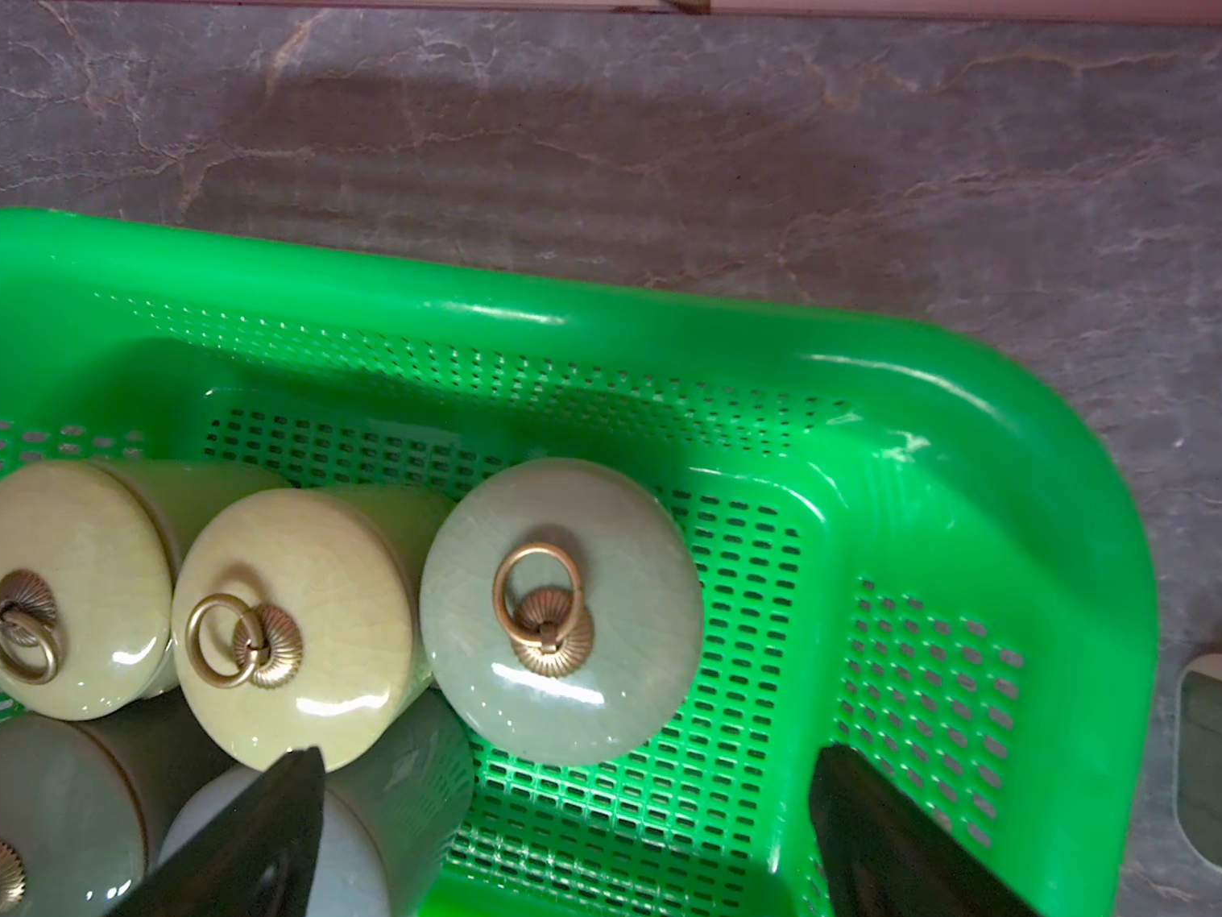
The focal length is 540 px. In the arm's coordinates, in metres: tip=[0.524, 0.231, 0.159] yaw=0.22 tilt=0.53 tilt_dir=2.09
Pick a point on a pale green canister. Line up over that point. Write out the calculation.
Pale green canister: pixel (561, 612)
Where the gripper would land: (592, 689)
Gap right in the picture ≈ -0.008 m
Gap up in the picture ≈ 0.019 m
Picture right, in the arm's axes = (cos(yaw), sin(yaw)) = (cos(0.22), sin(0.22)) = (0.976, 0.218)
Picture up, in the arm's axes = (-sin(yaw), cos(yaw)) = (-0.218, 0.976)
Move = gap right × picture right + gap up × picture up = -0.008 × (0.976, 0.218) + 0.019 × (-0.218, 0.976) = (-0.012, 0.017) m
New position = tip + move = (0.524, 0.231) + (-0.012, 0.017) = (0.512, 0.248) m
Length of the move = √((-0.012)² + 0.017²) = 0.021 m
Lined up before moving (within 0.02 m)? 0.021 ≥ 0.02, so no
